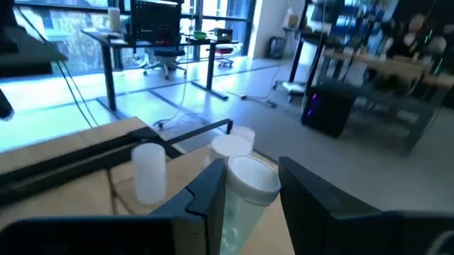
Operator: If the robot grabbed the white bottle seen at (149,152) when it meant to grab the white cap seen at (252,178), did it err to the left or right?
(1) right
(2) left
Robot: (2)
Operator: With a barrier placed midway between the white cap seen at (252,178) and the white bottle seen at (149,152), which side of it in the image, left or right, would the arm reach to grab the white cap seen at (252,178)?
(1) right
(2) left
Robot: (1)
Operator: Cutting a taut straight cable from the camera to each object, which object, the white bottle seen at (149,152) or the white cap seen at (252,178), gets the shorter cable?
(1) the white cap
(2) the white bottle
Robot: (1)
